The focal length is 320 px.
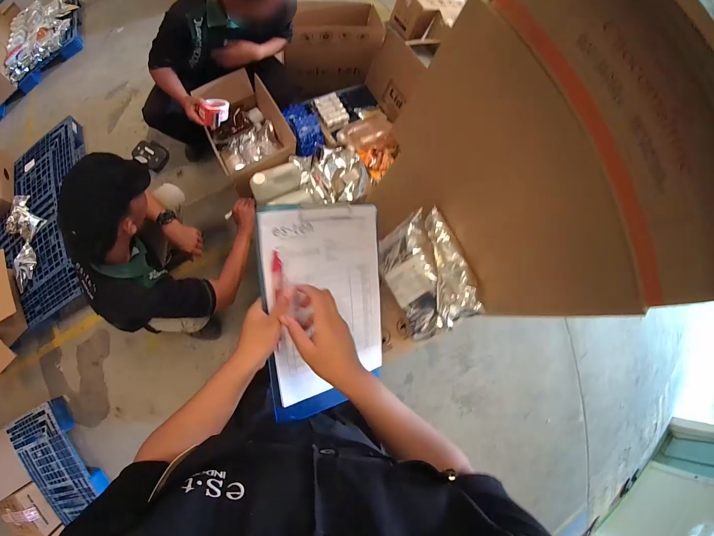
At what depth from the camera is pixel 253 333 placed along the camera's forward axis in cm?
39.6

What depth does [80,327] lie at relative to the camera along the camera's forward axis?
1.109m

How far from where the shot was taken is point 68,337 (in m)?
1.077

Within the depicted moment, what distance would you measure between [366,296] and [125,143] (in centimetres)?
157.9

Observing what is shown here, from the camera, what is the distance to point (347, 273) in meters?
0.512

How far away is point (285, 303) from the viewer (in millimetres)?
426

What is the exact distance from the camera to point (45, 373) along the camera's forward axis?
3.210ft

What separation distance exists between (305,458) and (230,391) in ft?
0.583

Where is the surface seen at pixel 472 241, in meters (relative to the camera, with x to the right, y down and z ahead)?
(0.252, -0.058, 0.649)

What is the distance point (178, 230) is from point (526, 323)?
176.1cm

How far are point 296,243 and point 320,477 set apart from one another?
319 millimetres

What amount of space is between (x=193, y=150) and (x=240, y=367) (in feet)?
4.342

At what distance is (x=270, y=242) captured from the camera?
16.40 inches

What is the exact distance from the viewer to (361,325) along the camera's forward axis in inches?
21.43

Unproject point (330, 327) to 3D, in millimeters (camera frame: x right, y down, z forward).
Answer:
(-34, 77, 398)

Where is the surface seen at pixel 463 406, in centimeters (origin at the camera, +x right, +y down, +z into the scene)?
(58.3, 73.0, 149.9)

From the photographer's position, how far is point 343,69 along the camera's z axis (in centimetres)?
133.9

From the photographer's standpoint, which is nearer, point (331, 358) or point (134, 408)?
point (331, 358)

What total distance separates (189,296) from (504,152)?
85.2 cm
